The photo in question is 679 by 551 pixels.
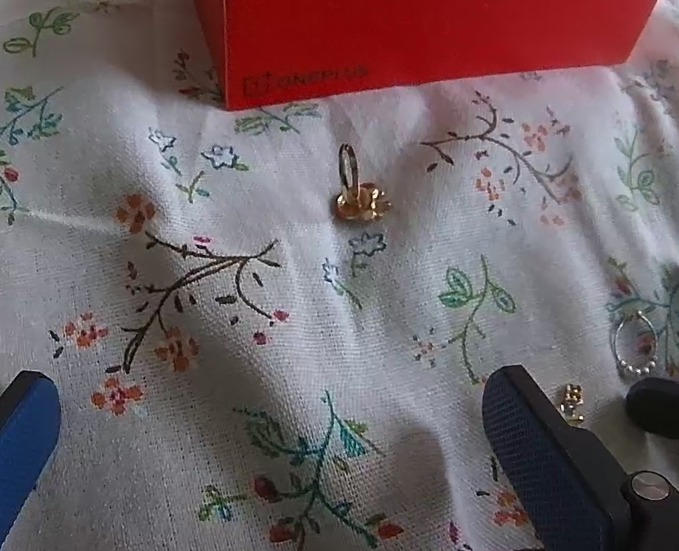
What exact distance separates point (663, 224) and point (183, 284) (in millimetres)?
155

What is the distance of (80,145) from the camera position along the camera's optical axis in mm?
134

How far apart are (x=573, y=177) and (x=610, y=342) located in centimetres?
5.7

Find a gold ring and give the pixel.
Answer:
(360, 187)

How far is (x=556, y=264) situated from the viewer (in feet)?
0.490

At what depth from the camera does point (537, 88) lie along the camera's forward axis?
7.15 inches

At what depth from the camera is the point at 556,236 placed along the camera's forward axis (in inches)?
6.05

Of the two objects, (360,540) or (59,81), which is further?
(59,81)

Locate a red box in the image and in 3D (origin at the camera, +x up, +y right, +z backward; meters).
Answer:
[420, 12], at (0.078, 0.026, -0.149)

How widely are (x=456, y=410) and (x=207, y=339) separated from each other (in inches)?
2.39

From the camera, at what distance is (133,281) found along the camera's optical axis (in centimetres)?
12.3

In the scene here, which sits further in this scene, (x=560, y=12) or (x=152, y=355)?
(x=560, y=12)

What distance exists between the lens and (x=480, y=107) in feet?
0.558

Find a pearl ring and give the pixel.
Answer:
(632, 345)

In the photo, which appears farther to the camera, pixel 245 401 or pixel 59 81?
pixel 59 81

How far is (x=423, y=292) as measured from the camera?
0.455 feet

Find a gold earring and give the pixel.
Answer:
(572, 399)

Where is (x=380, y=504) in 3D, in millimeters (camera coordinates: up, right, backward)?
(-49, 10, -108)

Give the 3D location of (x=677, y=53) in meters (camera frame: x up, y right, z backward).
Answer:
(0.098, 0.165, -0.206)

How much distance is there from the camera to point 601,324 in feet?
0.466

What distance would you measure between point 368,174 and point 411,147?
0.017 m
